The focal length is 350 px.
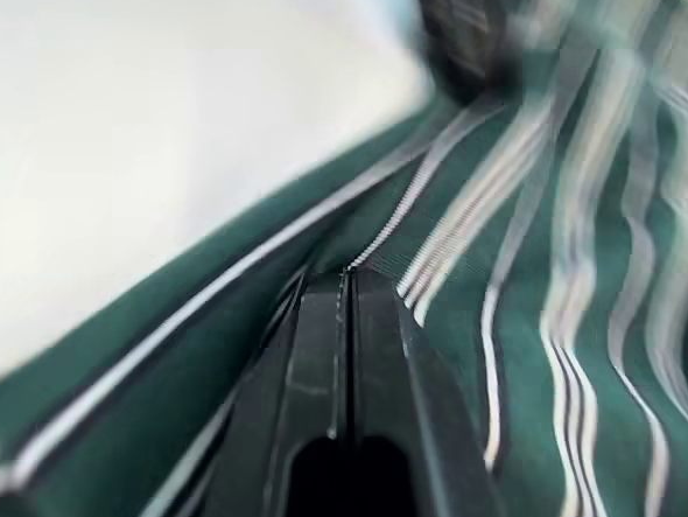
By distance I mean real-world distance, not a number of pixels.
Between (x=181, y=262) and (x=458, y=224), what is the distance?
0.077 m

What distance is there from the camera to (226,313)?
80 mm

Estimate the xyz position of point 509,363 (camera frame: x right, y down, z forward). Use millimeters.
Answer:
(45, 29, 96)

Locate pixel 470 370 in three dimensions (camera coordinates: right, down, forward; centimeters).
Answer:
(3.2, 2.9, 9.0)

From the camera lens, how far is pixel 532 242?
0.112 meters

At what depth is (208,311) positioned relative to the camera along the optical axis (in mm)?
79

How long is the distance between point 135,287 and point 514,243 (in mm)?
105

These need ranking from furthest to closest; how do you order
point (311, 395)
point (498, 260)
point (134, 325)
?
1. point (498, 260)
2. point (134, 325)
3. point (311, 395)

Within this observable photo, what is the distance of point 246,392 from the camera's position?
5.6 centimetres

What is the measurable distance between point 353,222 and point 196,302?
4.6 cm

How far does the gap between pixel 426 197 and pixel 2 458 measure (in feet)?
0.423

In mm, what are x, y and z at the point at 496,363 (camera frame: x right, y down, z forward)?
(41, 28, 95)

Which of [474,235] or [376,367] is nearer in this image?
[376,367]

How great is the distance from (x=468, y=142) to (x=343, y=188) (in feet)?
0.149

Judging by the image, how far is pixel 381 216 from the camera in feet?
0.332

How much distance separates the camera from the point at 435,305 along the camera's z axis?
9.6 cm

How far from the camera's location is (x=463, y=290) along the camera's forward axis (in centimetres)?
10.2

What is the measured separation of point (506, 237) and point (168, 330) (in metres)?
0.097

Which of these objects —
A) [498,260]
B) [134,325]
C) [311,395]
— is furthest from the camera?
[498,260]

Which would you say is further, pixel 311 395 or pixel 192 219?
pixel 192 219

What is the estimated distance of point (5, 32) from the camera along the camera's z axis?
12.2 centimetres

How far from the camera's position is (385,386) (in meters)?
0.056
